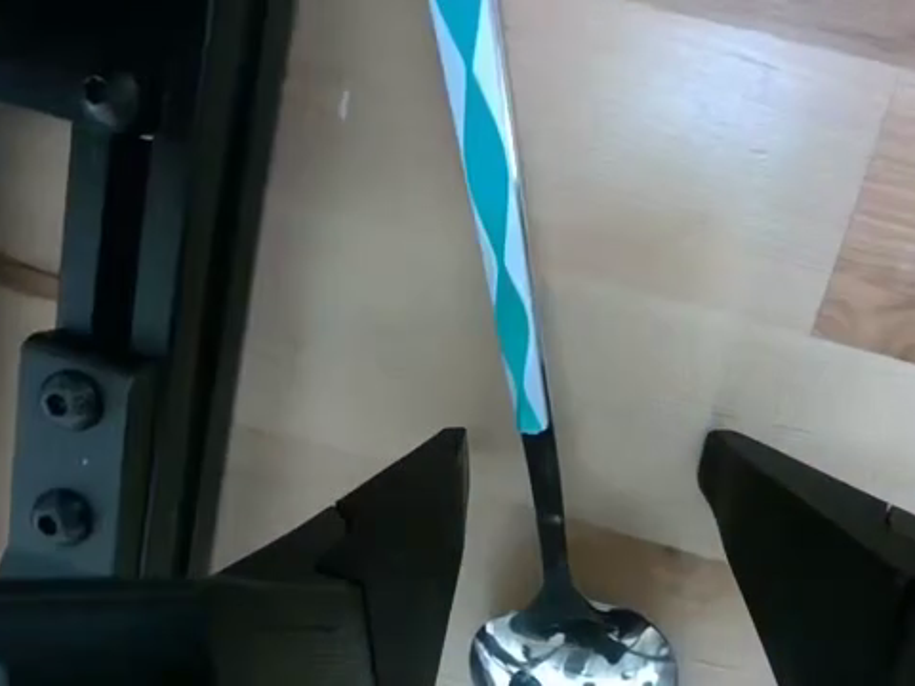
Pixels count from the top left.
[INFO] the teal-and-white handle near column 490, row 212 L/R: left
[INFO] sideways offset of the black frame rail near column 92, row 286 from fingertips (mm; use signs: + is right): -78
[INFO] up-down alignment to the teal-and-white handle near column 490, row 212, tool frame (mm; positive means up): +42
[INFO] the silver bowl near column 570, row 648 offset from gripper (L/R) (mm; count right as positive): -4
